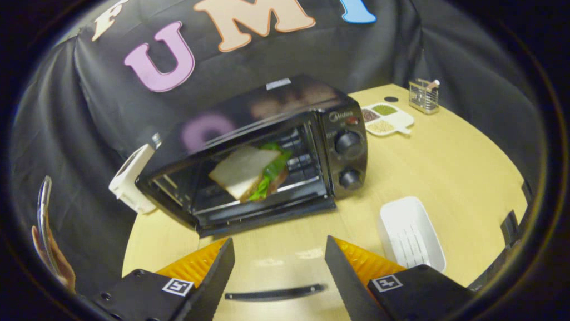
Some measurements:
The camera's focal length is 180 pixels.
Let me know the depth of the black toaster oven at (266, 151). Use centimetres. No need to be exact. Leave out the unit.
30

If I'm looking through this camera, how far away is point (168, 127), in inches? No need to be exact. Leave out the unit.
26

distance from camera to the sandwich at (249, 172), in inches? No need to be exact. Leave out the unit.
10

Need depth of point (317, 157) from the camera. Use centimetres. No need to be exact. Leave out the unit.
24

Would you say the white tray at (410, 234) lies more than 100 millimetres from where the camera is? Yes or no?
Yes.

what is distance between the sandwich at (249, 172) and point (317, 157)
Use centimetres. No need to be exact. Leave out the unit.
10

